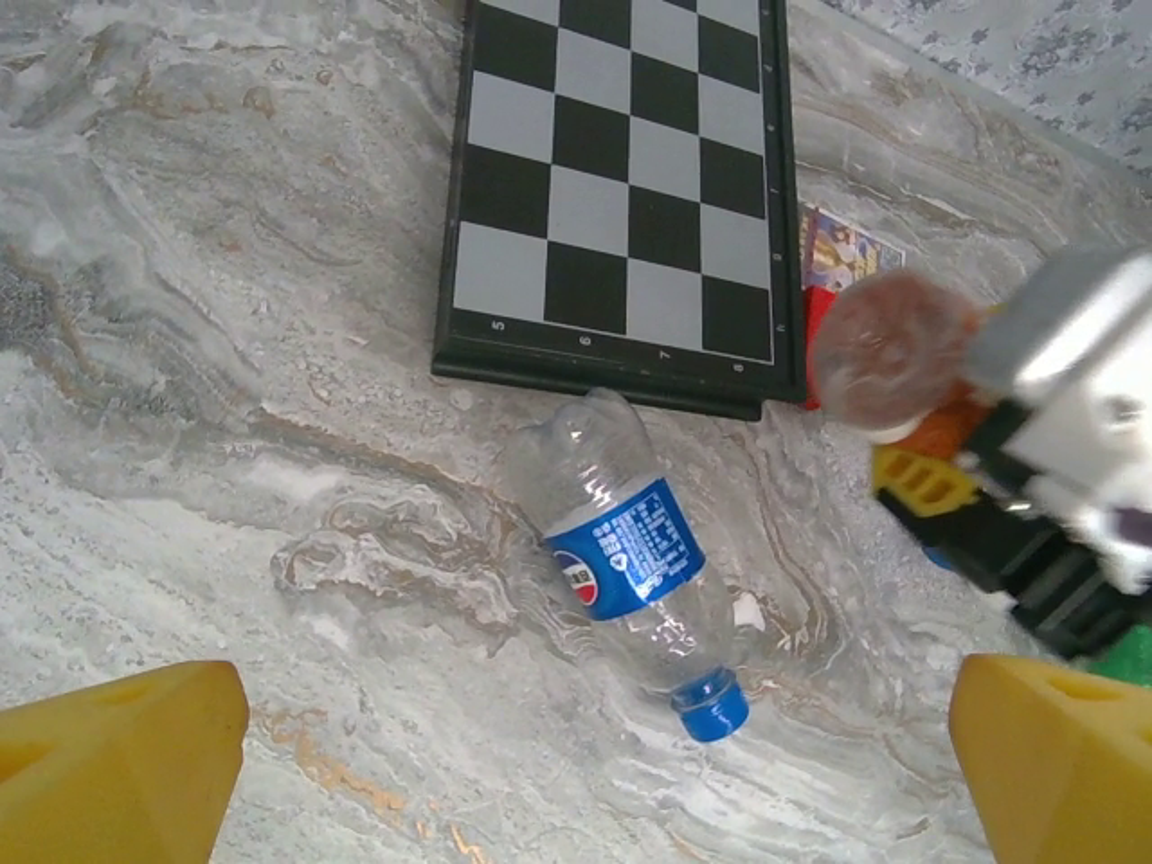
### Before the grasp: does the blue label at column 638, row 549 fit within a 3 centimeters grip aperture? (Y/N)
N

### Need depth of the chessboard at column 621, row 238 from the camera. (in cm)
About 33.4 centimeters.

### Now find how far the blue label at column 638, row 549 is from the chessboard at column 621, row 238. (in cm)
Roughly 14.8 centimeters.

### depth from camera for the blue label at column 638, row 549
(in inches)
Looks like 11.2 inches.

